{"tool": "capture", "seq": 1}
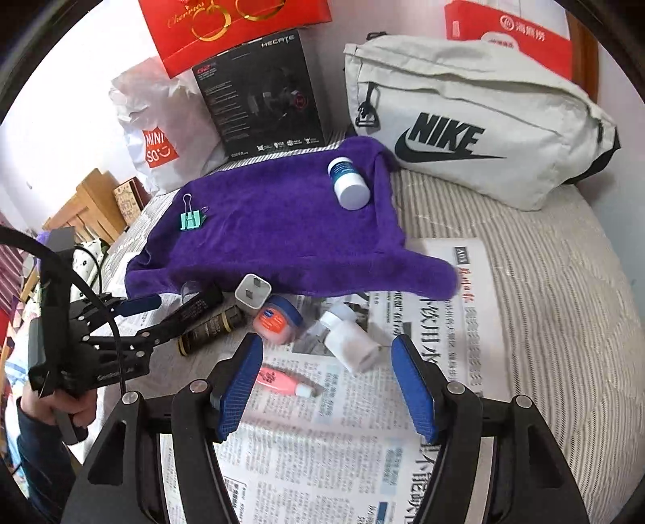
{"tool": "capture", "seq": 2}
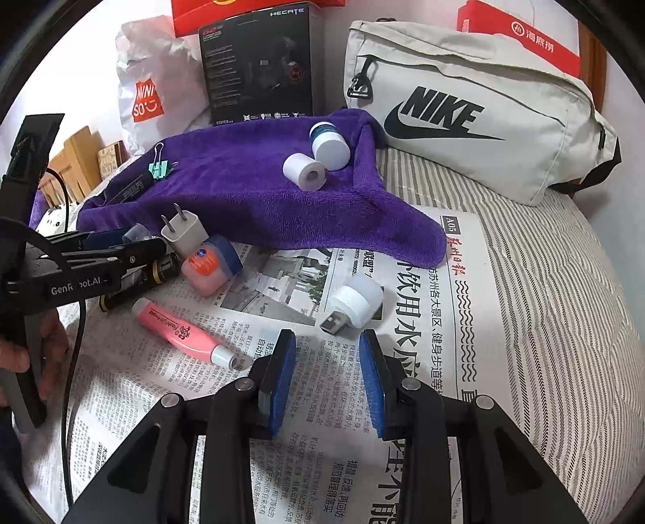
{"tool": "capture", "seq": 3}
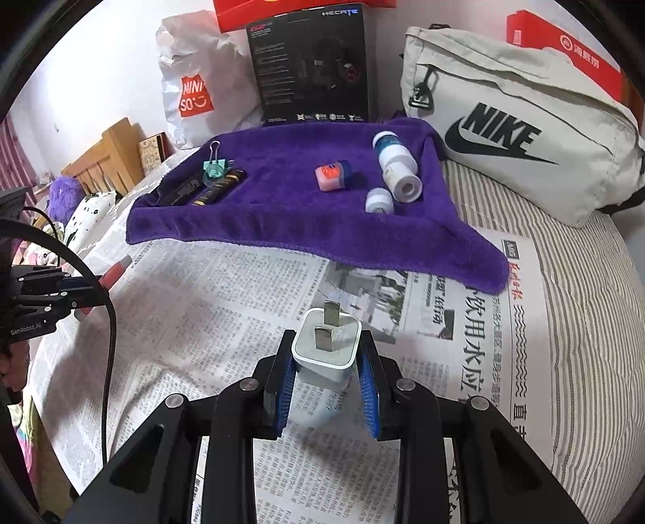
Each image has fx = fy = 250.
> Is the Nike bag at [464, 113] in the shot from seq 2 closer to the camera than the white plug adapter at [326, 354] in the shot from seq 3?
no
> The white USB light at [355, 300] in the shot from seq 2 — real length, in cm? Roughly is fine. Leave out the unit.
3
